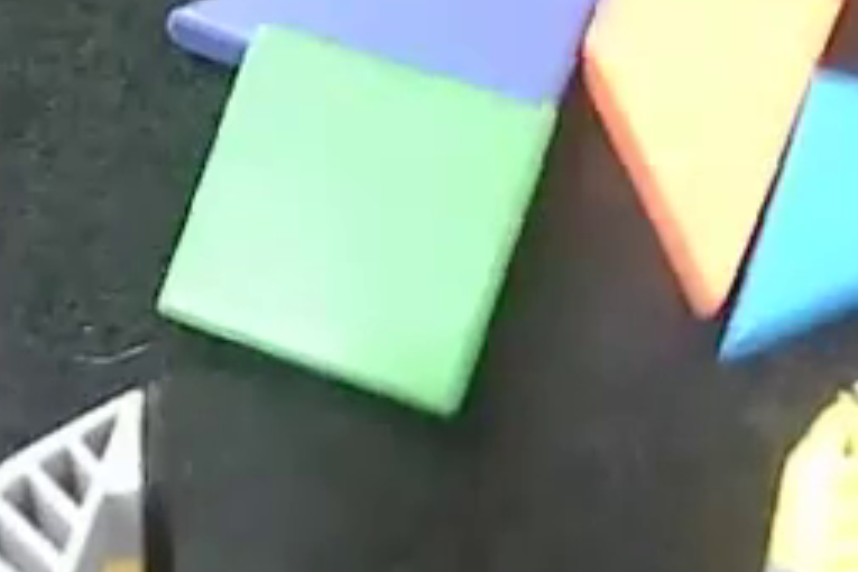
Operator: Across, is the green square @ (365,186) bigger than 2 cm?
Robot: yes
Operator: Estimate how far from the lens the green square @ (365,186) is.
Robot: 16.3 cm
